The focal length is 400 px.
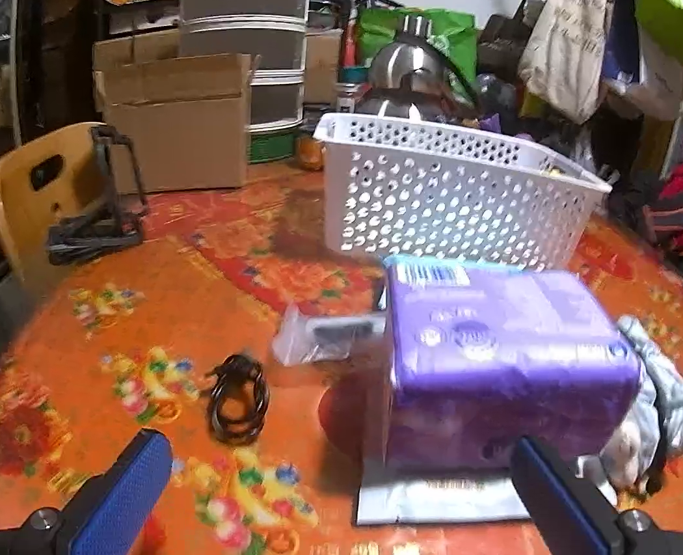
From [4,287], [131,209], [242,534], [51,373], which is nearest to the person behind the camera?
[242,534]

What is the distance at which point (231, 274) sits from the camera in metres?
0.37

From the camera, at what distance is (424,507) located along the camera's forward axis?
17.3 centimetres

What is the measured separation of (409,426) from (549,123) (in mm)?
1249

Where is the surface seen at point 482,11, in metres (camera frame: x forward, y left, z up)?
(1.292, -0.567, 1.099)

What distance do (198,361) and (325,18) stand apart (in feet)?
3.39

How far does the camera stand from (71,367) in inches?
9.61

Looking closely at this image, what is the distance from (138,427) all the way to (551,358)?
23.0 centimetres

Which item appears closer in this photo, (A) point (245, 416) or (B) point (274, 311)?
(A) point (245, 416)

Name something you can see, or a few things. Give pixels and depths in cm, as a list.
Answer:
- purple tissue pack (501,371): 14.7 cm

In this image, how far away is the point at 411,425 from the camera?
0.512 ft

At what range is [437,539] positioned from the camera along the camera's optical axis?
0.17 m

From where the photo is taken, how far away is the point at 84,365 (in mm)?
248

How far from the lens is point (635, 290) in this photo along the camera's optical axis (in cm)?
42.5

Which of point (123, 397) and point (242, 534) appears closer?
point (242, 534)

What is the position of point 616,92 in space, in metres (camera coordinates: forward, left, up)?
(0.752, -0.687, 0.486)

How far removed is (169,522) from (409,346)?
0.15 m

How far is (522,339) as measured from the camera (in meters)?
0.16
